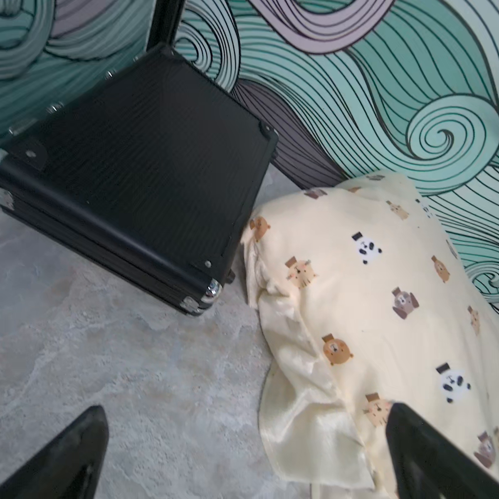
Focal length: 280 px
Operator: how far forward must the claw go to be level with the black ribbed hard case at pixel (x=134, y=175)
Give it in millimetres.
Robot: Approx. 198 millimetres.
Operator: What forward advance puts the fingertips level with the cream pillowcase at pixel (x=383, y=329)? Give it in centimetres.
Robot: 15.0 centimetres ahead.
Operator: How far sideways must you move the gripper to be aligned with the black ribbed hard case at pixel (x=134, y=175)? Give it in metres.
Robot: I'd say 0.105 metres to the left.
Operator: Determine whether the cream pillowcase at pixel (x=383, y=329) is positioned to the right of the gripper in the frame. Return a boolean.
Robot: true
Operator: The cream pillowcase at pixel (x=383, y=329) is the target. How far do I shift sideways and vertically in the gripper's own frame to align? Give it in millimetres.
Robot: The gripper should go 134 millimetres to the right and 100 millimetres down.
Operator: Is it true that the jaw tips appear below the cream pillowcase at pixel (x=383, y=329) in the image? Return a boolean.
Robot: True.
